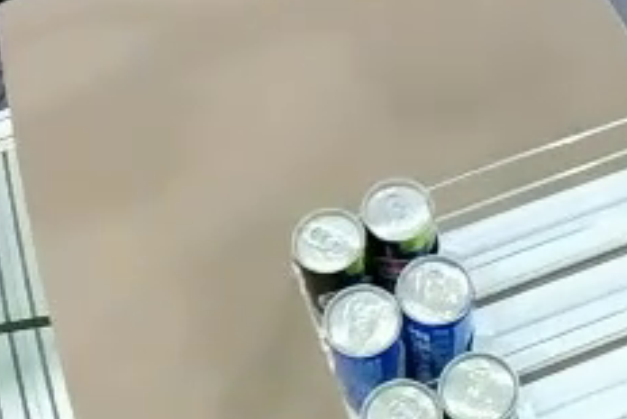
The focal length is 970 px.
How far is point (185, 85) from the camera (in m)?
0.899
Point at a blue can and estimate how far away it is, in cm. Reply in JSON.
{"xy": [439, 293], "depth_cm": 64.6}
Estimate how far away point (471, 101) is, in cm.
88.0
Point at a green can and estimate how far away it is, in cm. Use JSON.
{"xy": [401, 409], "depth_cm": 61.4}
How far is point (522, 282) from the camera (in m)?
0.798
